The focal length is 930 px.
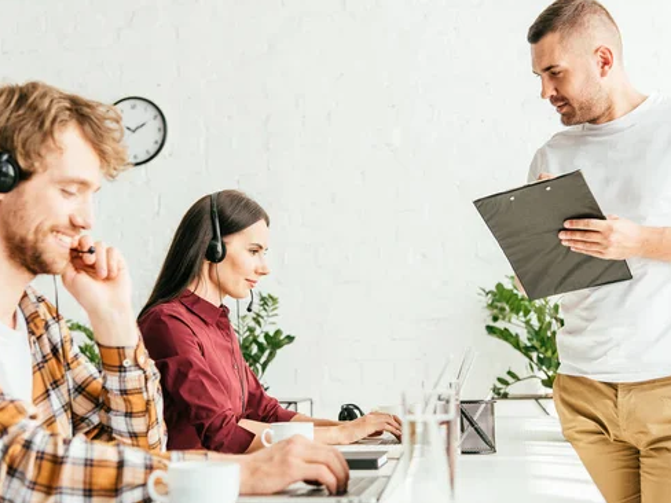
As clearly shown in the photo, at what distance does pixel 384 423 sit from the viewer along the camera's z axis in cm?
188

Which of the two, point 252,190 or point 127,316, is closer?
point 127,316

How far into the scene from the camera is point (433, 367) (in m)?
3.74

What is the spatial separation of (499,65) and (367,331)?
1208 mm

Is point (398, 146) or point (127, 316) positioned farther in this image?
point (398, 146)

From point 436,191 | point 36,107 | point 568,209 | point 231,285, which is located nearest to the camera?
point 36,107

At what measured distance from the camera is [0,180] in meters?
1.26

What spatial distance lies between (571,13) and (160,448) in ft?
4.32

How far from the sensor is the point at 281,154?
154 inches

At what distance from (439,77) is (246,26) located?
86cm

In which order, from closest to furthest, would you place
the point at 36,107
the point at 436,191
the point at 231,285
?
the point at 36,107, the point at 231,285, the point at 436,191

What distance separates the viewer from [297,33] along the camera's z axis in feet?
12.9

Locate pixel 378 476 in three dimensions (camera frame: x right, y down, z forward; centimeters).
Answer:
(6, 32, 132)

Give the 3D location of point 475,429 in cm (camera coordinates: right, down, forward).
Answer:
(25, 32, 165)

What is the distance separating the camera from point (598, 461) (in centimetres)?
192

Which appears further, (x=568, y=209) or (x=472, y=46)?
(x=472, y=46)

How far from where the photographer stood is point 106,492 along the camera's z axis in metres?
1.05

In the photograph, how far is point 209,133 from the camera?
399 centimetres

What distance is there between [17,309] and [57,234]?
145 millimetres

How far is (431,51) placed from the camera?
3.82 metres

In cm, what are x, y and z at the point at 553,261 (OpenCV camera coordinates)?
(47, 2, 199)

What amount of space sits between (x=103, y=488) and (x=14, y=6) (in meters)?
3.64

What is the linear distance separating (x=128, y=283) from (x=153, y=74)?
109 inches
